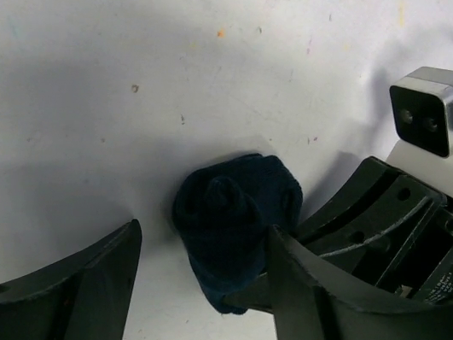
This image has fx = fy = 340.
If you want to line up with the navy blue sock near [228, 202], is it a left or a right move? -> From what I can see, right.
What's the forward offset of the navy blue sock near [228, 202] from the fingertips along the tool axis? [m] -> Around 0.014 m forward.
